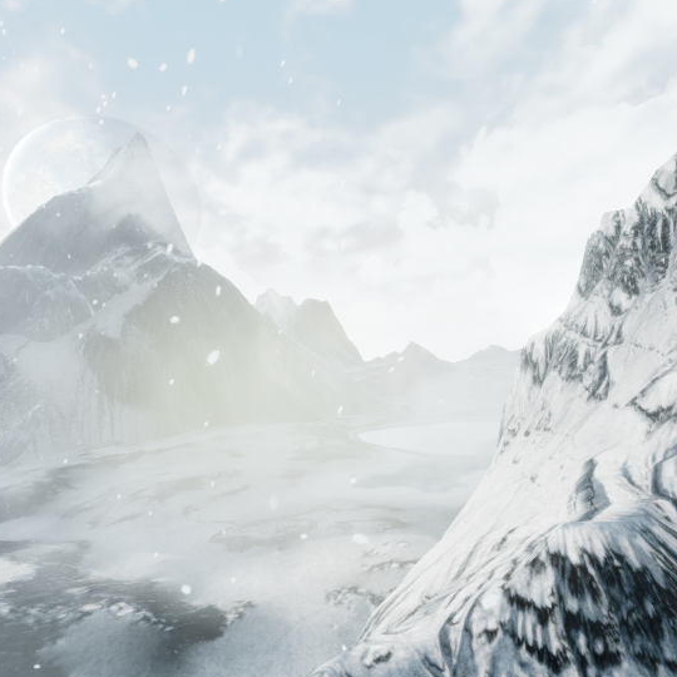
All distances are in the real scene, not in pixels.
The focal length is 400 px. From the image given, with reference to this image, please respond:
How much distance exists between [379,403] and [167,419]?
10.9m

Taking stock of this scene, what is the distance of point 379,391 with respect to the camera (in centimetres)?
3043

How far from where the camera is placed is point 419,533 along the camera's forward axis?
5012mm

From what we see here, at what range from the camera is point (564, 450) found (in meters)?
2.68

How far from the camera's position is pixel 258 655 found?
3.06m

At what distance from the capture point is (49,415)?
1566 cm

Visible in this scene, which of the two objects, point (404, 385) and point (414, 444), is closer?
point (414, 444)

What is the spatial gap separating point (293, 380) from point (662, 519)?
21.6 metres

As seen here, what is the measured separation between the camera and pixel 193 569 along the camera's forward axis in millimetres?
4811

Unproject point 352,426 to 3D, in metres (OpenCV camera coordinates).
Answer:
(0.57, 3.67, 16.49)

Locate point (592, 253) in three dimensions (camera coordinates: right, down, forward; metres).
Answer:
(2.45, -0.81, 3.98)

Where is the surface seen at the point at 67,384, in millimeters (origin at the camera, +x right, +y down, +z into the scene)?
(-11964, 2046, 17253)

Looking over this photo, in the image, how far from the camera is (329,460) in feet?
33.7

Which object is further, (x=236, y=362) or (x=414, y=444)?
(x=236, y=362)

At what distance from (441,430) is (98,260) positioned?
3057 cm

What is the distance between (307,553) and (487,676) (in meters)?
3.85

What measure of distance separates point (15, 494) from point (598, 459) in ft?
36.2

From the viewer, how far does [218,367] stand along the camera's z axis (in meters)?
20.9

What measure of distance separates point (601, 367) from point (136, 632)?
420 cm

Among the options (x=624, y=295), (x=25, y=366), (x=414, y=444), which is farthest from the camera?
(x=25, y=366)

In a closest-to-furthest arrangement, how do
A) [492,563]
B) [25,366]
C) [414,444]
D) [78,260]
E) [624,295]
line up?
[492,563]
[624,295]
[414,444]
[25,366]
[78,260]

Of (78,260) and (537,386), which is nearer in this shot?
(537,386)

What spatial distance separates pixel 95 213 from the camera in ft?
131
